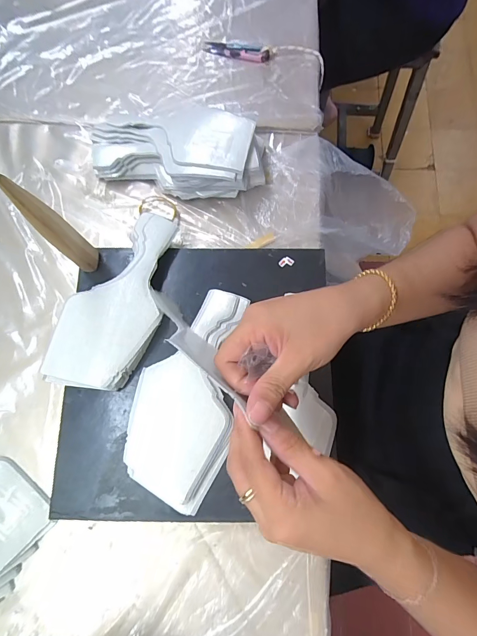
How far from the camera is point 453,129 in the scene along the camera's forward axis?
1.312 metres

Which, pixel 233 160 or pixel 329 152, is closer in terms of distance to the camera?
pixel 233 160

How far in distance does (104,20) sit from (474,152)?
4.695ft

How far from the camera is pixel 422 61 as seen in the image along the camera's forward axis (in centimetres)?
79.1

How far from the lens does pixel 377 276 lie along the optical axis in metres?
0.259

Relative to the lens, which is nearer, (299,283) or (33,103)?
(299,283)

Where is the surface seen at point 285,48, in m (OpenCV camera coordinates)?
(0.071, -0.401, 0.511)

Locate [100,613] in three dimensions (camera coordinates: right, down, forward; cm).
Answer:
(-14.1, 30.2, 32.6)

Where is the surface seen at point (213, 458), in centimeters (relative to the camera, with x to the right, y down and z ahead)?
(-2.5, 14.5, 33.3)

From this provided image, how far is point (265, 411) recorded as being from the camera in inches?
8.36

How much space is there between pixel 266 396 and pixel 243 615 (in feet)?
0.867

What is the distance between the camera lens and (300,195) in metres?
0.448

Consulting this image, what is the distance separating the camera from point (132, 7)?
55.7cm

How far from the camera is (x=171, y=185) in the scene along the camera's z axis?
1.450ft

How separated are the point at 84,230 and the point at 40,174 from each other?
10.9 centimetres

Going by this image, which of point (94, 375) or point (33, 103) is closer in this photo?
point (94, 375)

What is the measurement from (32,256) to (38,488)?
0.280m

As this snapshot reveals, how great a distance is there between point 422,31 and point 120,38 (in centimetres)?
63.3

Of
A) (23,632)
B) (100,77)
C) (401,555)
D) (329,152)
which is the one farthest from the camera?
(100,77)

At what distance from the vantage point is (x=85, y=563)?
342mm

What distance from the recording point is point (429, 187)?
1223 millimetres

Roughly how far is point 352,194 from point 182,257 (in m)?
0.293

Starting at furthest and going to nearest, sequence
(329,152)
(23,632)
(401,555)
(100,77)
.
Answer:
(100,77)
(329,152)
(23,632)
(401,555)
